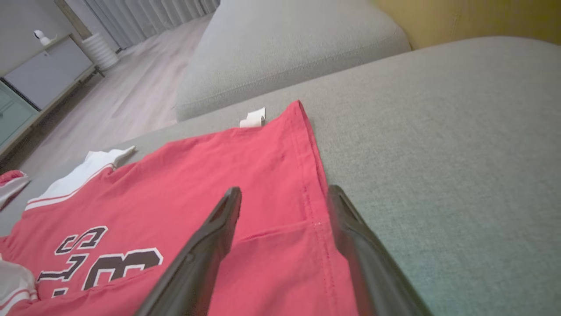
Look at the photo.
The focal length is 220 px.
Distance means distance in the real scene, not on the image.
<question>How far is it from point column 39, row 101 over to point column 106, row 45?</question>
<answer>129.2 cm</answer>
<question>How far is it from point column 522, row 188 over to point column 198, row 238?</question>
<answer>20.2 cm</answer>
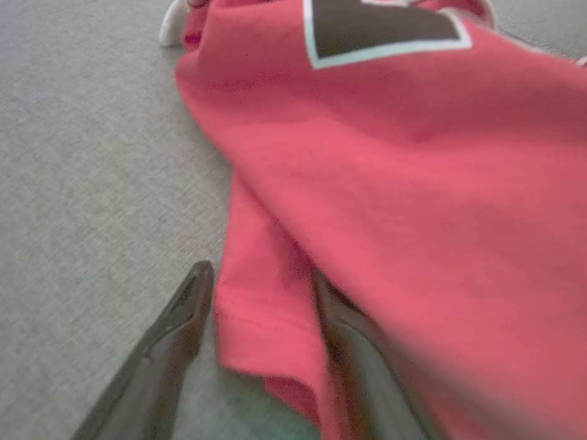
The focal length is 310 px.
<question>How far is it from point column 34, row 391 over to point column 75, row 17?</question>
<answer>24.1 cm</answer>
<question>How far is it from point column 21, row 44 over to point column 210, row 134?</question>
<answer>17.4 cm</answer>
